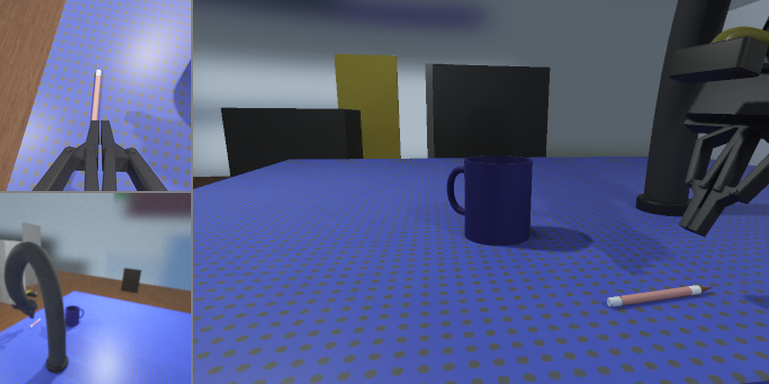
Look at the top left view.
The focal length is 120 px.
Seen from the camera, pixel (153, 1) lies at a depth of 0.219 m.
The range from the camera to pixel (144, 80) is 0.191 m.
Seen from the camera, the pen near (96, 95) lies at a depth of 0.179 m.
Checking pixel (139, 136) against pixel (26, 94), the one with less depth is pixel (139, 136).
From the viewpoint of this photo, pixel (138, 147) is 0.173 m away.
